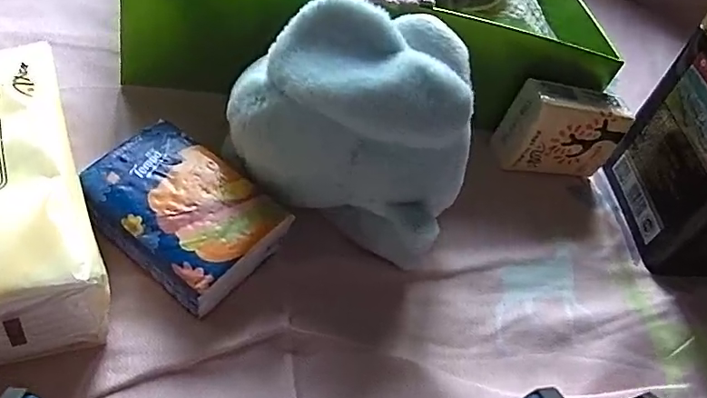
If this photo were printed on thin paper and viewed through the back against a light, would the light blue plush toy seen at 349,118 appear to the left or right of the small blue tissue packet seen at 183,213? Left
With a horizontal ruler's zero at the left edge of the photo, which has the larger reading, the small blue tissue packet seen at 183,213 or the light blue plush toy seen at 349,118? The light blue plush toy
